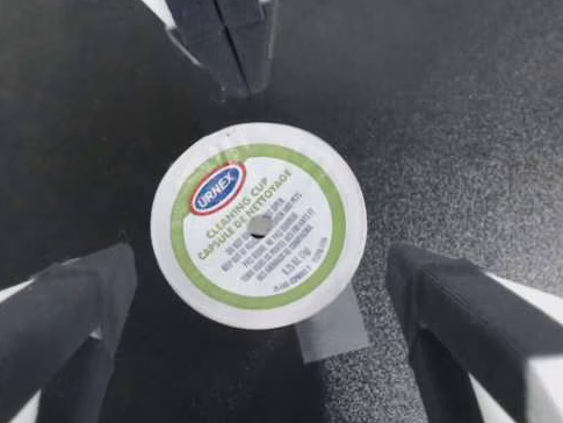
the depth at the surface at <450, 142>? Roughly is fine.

approx. 22 cm

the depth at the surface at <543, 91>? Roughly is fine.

approx. 22 cm

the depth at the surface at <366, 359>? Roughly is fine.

approx. 20 cm

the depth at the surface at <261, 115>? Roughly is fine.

approx. 22 cm

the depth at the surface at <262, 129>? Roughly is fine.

approx. 17 cm

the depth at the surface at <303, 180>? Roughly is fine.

approx. 17 cm

